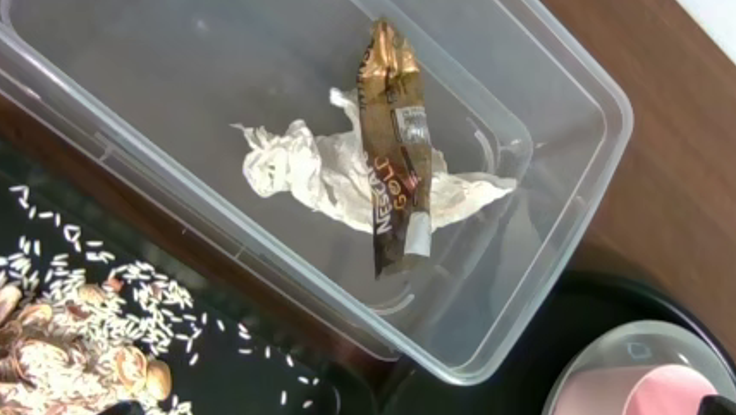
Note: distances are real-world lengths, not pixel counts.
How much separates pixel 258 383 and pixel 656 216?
1.066ft

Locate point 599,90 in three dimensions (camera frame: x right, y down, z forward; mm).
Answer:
(127, -64, 296)

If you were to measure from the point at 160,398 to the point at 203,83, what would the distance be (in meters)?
0.172

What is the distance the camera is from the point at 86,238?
299mm

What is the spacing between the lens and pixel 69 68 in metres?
0.310

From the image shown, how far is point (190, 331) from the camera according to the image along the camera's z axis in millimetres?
306

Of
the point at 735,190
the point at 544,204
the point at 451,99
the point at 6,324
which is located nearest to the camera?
the point at 6,324

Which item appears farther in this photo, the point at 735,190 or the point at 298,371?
the point at 735,190

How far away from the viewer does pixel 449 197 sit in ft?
1.060

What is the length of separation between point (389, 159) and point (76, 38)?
177 mm

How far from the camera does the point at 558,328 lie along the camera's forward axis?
37.5 centimetres

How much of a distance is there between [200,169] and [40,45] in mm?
99

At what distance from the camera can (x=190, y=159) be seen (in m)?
0.320

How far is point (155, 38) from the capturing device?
0.327 m

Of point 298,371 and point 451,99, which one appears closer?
point 298,371

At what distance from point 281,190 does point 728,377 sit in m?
0.350

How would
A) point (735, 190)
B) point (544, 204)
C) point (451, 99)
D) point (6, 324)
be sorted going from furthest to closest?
point (735, 190), point (451, 99), point (544, 204), point (6, 324)

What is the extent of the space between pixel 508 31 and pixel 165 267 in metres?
0.229

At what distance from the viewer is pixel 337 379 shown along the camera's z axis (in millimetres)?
325

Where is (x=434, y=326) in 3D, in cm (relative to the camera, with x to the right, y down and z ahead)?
(4.0, 7.1, 32.9)

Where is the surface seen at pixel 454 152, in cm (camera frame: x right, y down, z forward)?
(5.8, -3.6, 36.9)

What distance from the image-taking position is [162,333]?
301 mm

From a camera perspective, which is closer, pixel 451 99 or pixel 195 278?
pixel 195 278
